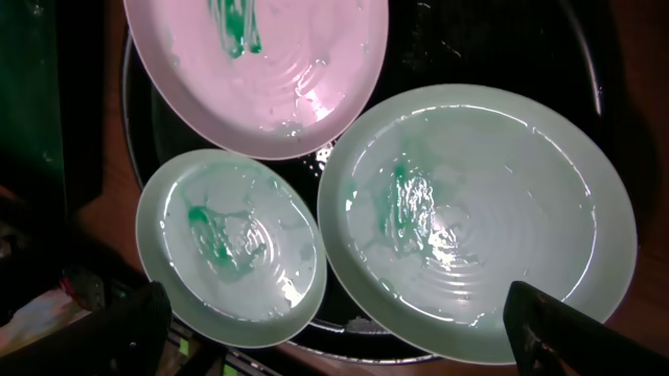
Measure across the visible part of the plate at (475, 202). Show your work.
True size ≈ 18.7 cm
Edges: (339, 281), (606, 159)
Size in pixels = √((606 − 339)² + (281 − 159)²) = 294 px
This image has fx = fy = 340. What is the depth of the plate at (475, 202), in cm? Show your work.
Distance from the camera = focal length × true size ÷ size in pixels = 340 × 18.7 ÷ 294 = 21.6 cm
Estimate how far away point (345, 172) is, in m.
0.247
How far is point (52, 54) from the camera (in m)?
0.270
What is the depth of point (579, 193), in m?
0.186
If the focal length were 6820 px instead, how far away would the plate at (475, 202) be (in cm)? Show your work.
Distance from the camera = focal length × true size ÷ size in pixels = 6820 × 18.7 ÷ 294 = 433.8 cm
